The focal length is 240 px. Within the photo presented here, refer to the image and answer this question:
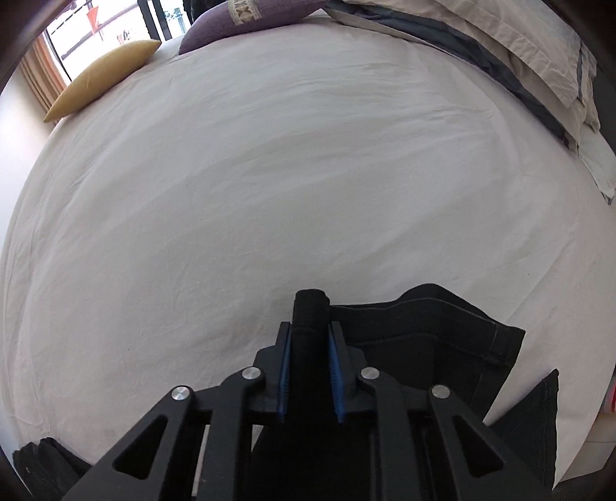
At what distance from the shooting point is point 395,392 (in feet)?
0.21

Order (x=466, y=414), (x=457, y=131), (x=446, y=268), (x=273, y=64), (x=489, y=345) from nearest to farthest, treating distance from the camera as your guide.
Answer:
(x=466, y=414), (x=489, y=345), (x=446, y=268), (x=457, y=131), (x=273, y=64)

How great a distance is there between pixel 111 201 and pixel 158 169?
0.09 meters

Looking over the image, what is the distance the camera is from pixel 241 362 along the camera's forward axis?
6.95 inches

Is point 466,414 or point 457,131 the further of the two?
point 457,131

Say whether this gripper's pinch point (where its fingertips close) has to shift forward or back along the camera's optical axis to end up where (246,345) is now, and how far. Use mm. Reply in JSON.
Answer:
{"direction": "forward", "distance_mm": 52}

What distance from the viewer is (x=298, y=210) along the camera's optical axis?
222 millimetres

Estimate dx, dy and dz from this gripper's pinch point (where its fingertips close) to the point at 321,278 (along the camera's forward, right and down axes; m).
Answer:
(0.069, 0.012, -0.025)

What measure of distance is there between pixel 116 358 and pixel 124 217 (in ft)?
0.57

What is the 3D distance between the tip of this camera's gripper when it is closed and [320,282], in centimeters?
7.2

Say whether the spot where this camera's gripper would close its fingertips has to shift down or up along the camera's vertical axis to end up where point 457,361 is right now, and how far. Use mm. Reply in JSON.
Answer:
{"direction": "down", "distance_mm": 34}

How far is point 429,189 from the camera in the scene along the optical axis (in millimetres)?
229

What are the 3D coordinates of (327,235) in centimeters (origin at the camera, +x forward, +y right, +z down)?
(21.2, 1.8, -2.7)

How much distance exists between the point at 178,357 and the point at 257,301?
0.09 meters

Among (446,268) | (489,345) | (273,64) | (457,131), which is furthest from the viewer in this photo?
(273,64)

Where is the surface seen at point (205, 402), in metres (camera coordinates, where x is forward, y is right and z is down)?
(0.063, -0.033, 0.045)

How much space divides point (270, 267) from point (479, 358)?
190mm

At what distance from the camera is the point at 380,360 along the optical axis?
147 mm

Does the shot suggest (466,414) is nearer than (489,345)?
Yes

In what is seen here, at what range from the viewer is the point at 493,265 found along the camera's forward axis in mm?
196

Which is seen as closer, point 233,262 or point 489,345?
point 489,345

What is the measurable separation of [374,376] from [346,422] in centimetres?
1.9

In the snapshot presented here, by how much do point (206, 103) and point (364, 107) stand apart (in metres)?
0.26

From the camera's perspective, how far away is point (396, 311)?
153mm

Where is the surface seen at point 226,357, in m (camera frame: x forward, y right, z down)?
(0.178, -0.066, 0.076)

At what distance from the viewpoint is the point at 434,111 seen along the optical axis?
28.5 cm

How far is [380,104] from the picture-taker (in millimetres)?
286
